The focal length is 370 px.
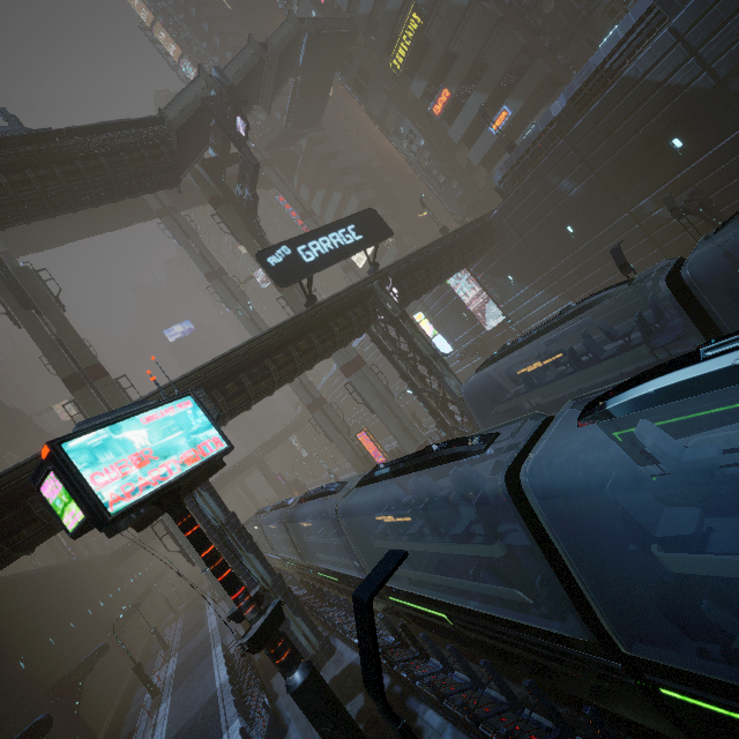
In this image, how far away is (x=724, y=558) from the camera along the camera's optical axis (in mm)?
3662

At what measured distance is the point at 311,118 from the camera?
150 ft

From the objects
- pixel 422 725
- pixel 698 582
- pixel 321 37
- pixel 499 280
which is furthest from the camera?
pixel 321 37

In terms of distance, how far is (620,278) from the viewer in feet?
80.0

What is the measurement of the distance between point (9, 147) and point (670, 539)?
31.6 metres

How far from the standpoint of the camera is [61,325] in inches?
920

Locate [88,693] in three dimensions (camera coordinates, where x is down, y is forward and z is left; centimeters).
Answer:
(2485, 2834, 2157)

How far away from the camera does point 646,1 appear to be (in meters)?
18.2

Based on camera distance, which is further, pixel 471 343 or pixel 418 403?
pixel 418 403

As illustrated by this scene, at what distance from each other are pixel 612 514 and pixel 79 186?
30512 mm

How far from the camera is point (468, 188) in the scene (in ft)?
132

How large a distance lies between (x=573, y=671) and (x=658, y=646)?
1847 millimetres

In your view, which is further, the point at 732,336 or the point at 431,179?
the point at 431,179

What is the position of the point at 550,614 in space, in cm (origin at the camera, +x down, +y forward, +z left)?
(453, 682, -334)

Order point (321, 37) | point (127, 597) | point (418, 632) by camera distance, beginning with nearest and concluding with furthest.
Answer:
point (418, 632), point (321, 37), point (127, 597)

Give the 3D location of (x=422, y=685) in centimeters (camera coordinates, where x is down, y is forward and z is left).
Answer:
(757, 886, -126)

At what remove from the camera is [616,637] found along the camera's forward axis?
5.02m

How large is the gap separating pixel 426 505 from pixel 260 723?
441 inches

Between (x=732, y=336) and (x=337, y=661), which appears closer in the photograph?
(x=732, y=336)

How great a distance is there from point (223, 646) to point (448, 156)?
155 ft

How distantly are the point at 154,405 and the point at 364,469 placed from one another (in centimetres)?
3357

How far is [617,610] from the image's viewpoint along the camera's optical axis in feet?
16.8

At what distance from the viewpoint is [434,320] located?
37.8 meters
